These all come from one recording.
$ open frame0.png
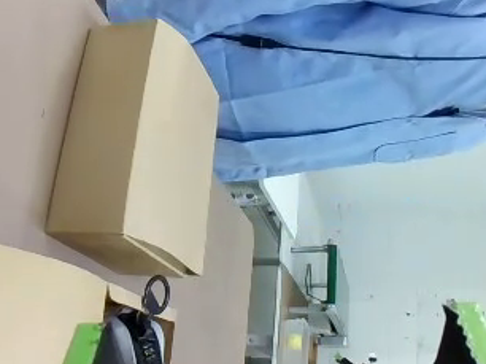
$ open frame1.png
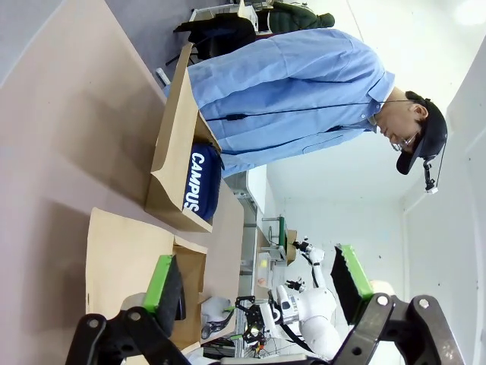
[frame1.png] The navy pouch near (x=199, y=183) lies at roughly 67.4cm from the camera.
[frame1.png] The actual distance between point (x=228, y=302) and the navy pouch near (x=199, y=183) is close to 44.5cm.
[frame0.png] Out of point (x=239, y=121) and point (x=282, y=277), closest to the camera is point (x=239, y=121).
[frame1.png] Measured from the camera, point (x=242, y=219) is 130.0cm away.
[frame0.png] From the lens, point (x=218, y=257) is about 107.5cm away.
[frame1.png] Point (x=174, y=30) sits 216.2cm from the camera.
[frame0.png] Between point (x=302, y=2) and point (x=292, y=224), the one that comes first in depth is point (x=302, y=2).
